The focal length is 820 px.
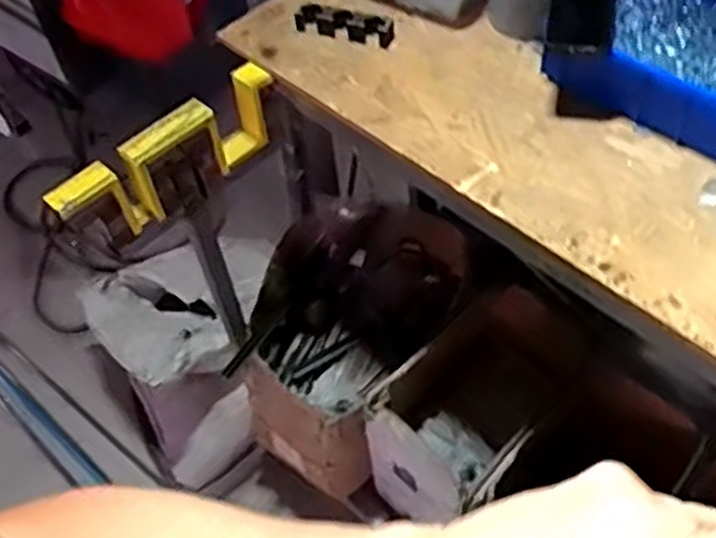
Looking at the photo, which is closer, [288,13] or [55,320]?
[288,13]

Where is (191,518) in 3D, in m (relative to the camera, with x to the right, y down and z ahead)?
(-0.071, 0.106, 0.355)

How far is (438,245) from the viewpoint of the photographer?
5.135 ft

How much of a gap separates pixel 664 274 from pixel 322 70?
528 mm

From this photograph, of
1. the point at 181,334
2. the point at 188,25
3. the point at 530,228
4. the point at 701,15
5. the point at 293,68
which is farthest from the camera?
the point at 188,25

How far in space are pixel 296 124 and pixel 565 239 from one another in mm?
815

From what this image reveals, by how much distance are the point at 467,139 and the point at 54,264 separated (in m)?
1.666

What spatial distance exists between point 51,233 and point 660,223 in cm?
187.8

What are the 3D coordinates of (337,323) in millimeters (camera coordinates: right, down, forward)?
(-39, 100, 1532)

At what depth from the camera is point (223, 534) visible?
0.339 m

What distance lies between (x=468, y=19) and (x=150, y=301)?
996mm

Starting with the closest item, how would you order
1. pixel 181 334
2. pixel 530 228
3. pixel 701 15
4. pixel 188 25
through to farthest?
pixel 530 228 → pixel 701 15 → pixel 181 334 → pixel 188 25

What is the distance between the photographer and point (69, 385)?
7.059ft

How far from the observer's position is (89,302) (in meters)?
1.824

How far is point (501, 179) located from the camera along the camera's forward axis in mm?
955

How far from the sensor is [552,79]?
1.041 meters

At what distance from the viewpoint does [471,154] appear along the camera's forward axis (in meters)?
0.981

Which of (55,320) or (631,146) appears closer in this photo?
(631,146)

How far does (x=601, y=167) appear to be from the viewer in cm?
94.7

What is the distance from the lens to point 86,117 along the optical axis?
2662 millimetres

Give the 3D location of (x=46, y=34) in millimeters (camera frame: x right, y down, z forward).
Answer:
(-807, -607, 2132)

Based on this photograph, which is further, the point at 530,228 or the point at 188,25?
the point at 188,25

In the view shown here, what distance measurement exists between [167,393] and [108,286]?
0.273 m
